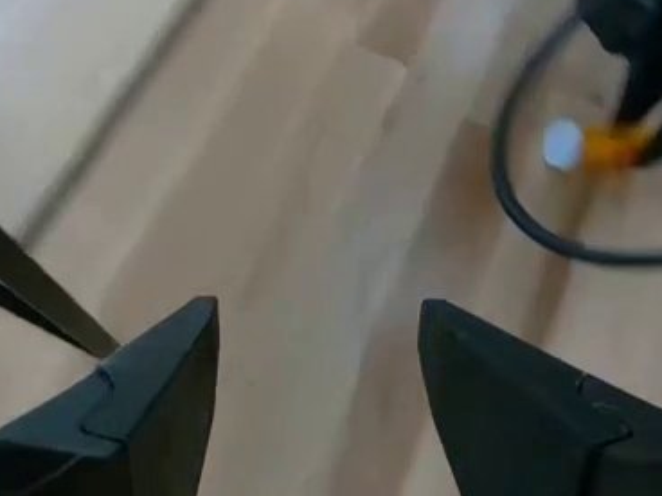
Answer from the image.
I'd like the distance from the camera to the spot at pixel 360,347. 31.5 centimetres
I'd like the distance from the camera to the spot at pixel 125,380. 7.0 centimetres
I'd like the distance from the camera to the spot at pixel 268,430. 29.7 centimetres
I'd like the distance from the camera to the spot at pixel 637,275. 34.7 centimetres
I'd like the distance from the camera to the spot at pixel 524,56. 38.5 centimetres
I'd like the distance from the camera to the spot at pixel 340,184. 34.0 centimetres
